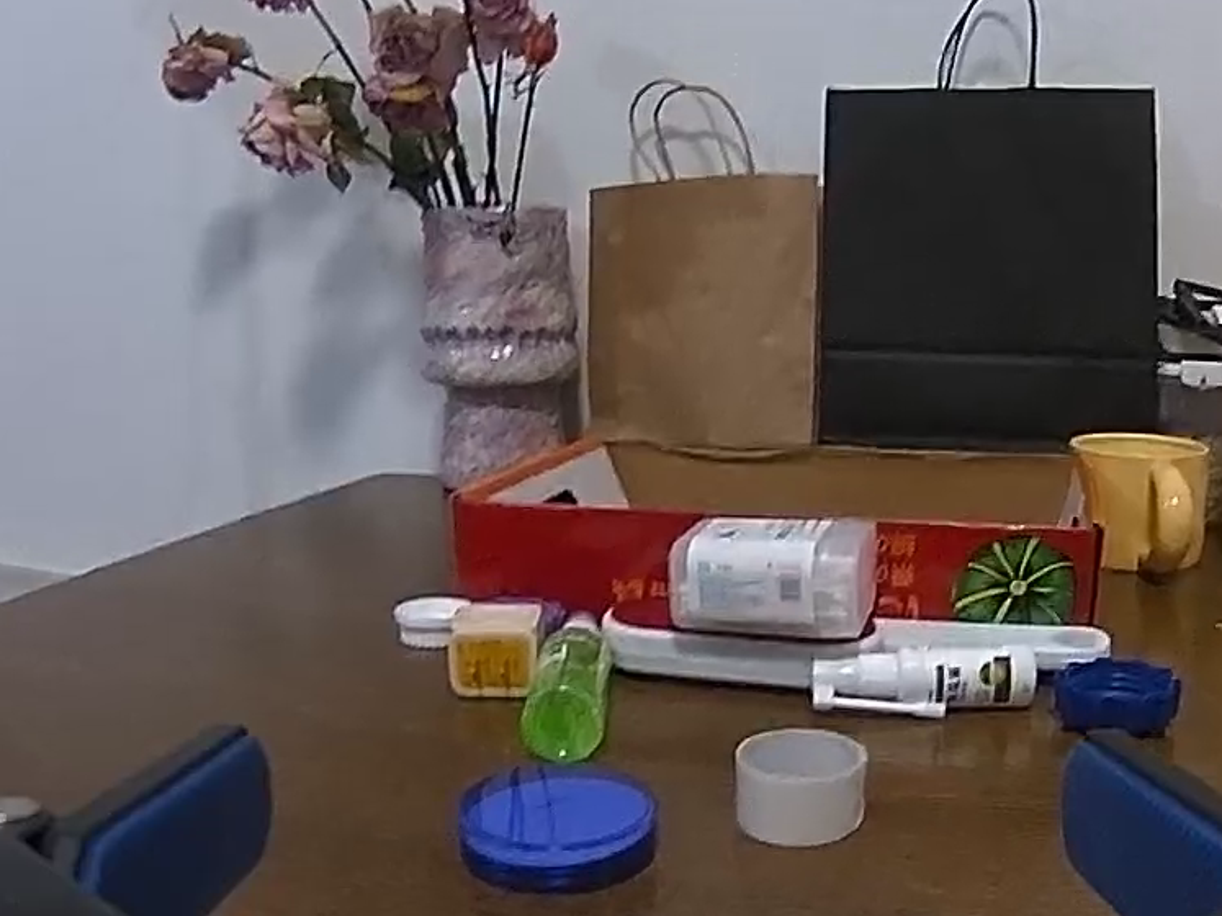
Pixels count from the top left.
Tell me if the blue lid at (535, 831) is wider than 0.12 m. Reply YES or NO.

NO.

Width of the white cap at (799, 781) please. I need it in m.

0.042 m.

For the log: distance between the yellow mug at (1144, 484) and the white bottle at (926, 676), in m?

0.293 m.

